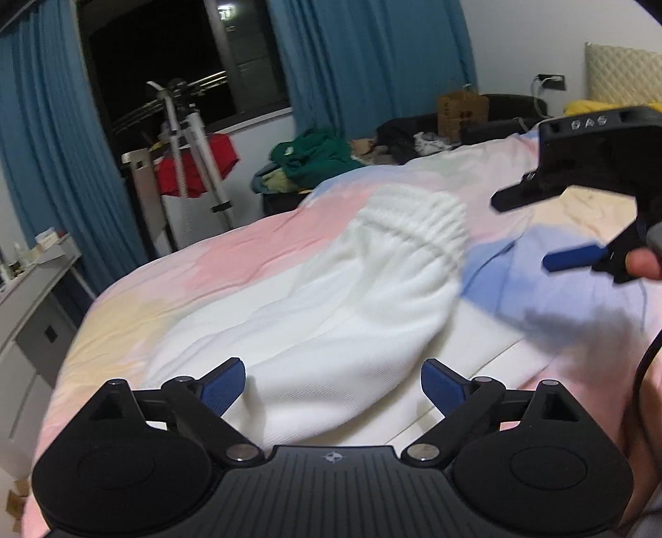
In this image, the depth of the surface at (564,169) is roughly 14.5 cm.
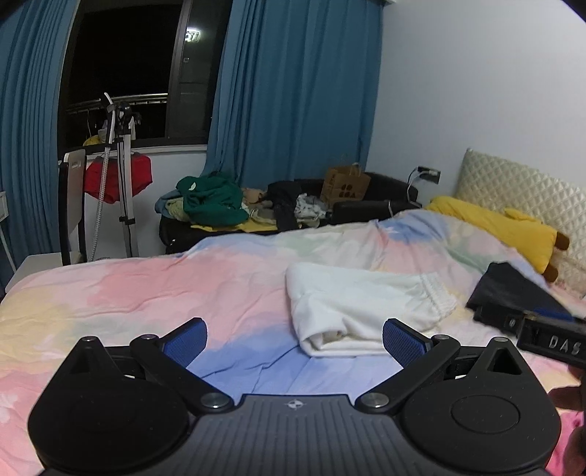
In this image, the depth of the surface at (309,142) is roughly 204.4 cm.
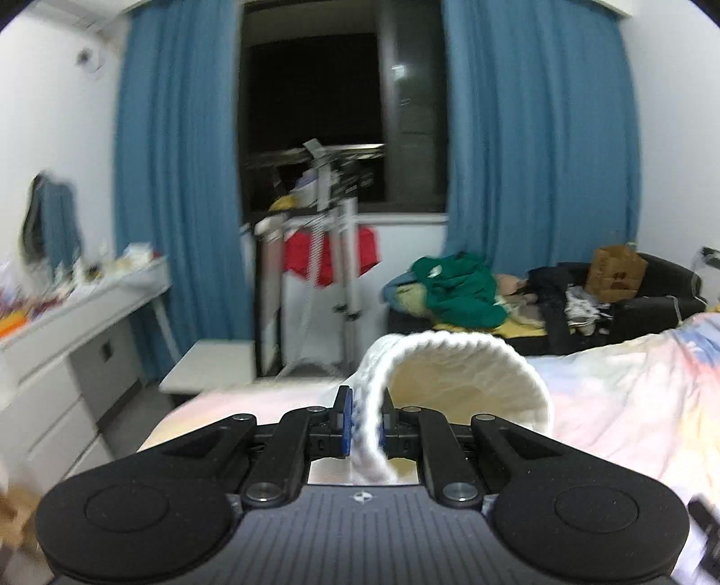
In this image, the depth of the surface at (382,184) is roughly 185.9 cm.
